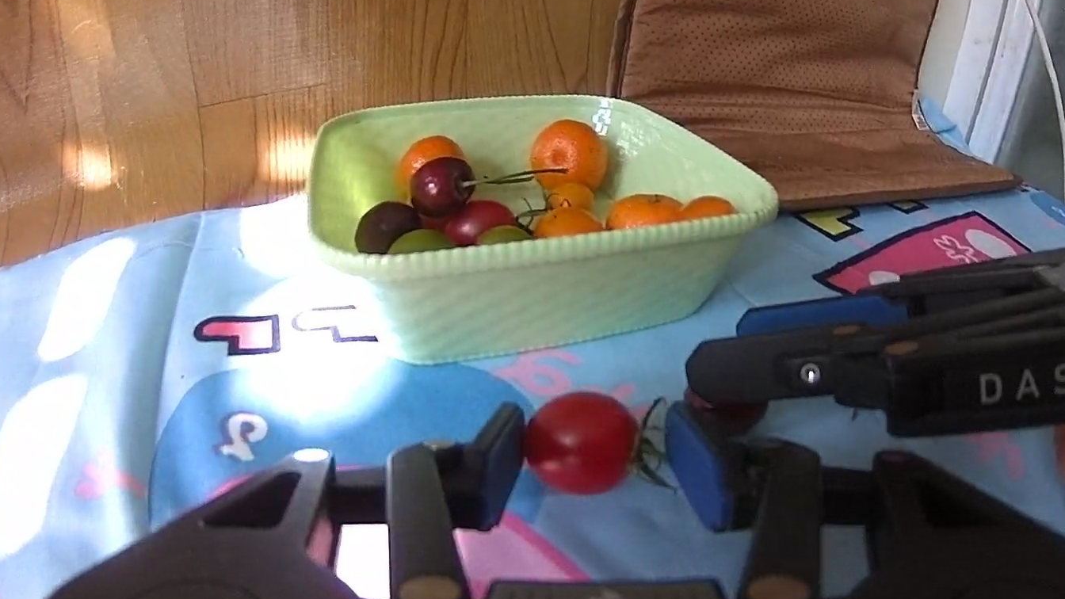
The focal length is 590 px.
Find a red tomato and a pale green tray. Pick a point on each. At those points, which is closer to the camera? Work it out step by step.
Red tomato: pixel (578, 444), depth ≈ 13.9 cm
Pale green tray: pixel (477, 301), depth ≈ 18.2 cm
Depths: 13.9 < 18.2
Closer to the camera: red tomato
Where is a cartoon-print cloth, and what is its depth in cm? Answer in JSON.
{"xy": [138, 369], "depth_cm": 17.0}
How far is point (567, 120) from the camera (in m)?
0.309
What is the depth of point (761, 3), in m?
0.411
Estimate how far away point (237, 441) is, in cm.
15.6
